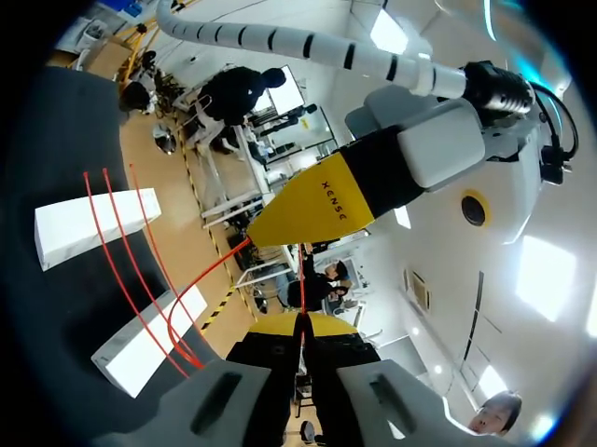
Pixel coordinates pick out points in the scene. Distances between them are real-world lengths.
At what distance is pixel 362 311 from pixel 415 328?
9.469ft

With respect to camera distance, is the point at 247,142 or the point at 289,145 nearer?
the point at 247,142

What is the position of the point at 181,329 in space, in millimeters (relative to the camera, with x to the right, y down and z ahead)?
(-223, 185, 273)

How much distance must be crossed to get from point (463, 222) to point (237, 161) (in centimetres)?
385.5

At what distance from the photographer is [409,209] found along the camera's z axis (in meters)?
3.015

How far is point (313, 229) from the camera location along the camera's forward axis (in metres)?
0.070

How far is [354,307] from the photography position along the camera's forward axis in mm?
2555

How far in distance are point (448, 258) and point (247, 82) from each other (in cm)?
303.1

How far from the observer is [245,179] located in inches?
148.56

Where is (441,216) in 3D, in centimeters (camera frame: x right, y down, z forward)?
(179.1, -14.8, 209.8)

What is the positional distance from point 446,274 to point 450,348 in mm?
1581

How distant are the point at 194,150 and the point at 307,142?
4037mm

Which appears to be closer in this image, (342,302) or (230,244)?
(230,244)

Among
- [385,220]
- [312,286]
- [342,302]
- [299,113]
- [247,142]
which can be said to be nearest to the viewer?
[247,142]

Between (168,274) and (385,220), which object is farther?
(385,220)

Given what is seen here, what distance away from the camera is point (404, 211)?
129.45 inches

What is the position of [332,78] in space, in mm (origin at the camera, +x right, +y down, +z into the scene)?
(682, -3520, 3623)

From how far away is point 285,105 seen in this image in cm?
194.8

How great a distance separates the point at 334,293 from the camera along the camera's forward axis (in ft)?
11.476

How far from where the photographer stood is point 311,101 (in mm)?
4698

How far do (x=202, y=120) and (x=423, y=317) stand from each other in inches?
198.37

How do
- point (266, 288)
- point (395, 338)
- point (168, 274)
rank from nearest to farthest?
point (168, 274) < point (266, 288) < point (395, 338)

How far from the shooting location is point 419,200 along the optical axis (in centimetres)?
258.8
